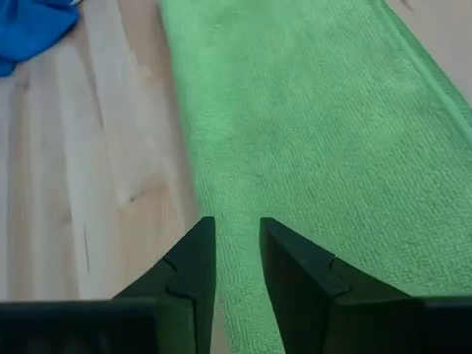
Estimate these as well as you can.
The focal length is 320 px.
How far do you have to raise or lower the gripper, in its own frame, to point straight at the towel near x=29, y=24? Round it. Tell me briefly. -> Offset is 0.09 m up.
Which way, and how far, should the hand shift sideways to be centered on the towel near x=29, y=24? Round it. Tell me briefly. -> Around 0.24 m left.
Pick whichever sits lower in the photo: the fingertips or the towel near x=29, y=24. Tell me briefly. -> In the photo, the fingertips appear lower than the towel near x=29, y=24.
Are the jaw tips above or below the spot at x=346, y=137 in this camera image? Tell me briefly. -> In the camera image, the jaw tips are below the spot at x=346, y=137.
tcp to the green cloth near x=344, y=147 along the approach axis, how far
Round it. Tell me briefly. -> 0.08 m along the approach axis.
